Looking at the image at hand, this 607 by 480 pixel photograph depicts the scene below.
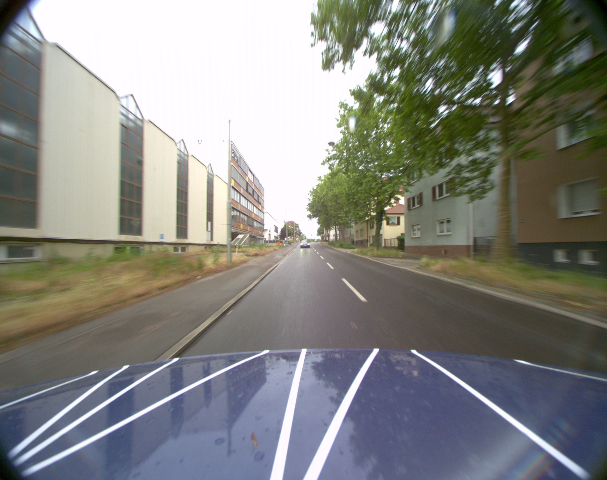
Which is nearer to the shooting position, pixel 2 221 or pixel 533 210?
pixel 2 221

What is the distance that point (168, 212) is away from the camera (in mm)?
17908

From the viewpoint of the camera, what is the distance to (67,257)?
10.4m

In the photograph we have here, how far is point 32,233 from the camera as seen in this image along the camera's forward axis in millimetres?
9050

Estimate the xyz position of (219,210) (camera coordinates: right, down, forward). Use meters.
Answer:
(-11.35, -4.27, 28.40)

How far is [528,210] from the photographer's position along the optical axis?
36.0 ft

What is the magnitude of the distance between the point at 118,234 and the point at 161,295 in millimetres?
10501

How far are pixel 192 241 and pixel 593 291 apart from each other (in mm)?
24672

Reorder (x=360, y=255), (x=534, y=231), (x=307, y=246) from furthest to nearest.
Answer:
1. (x=307, y=246)
2. (x=360, y=255)
3. (x=534, y=231)

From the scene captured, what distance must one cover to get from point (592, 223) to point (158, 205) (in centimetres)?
2448

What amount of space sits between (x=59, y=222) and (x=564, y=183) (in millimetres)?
23066

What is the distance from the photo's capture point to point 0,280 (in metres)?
7.33

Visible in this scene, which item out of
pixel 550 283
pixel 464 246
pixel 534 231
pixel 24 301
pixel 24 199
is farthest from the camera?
pixel 464 246

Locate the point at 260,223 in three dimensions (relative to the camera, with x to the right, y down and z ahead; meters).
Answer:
(-11.29, -4.76, 54.63)

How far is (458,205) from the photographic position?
53.6 feet

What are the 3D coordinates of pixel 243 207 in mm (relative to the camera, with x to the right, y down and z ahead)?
(-11284, -6332, 39140)

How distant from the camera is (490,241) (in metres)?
13.9

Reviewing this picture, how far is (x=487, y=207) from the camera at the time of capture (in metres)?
15.3

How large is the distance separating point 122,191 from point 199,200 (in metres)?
9.64

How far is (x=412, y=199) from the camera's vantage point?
76.8 feet

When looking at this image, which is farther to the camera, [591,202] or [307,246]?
[307,246]

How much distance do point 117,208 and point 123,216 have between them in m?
0.69

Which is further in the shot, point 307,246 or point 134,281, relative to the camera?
point 307,246
